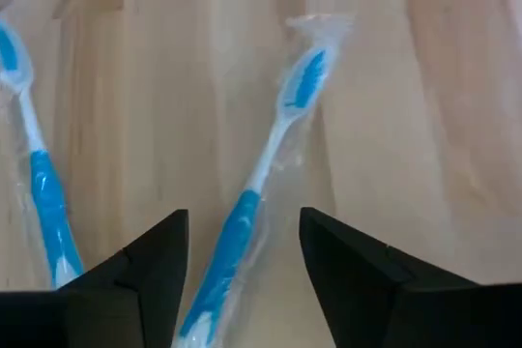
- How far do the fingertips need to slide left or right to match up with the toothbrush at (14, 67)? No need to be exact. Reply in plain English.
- The left/right displacement of the toothbrush at (14, 67) relative to the tool tip is 11 cm to the left.
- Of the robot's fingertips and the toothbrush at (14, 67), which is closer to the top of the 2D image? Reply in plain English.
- The toothbrush at (14, 67) is closer to the top edge than the robot's fingertips.
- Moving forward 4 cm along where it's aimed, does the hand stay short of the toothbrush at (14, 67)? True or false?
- True
